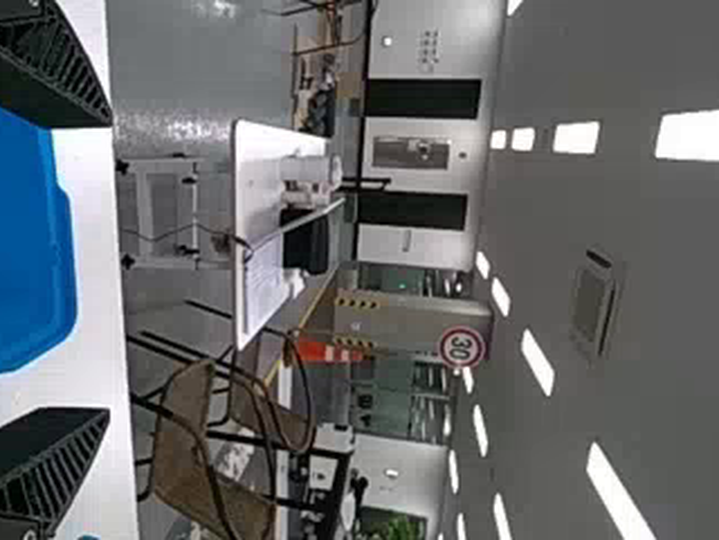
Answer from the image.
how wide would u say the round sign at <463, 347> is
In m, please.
0.469
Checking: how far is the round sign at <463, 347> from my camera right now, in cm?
500.1
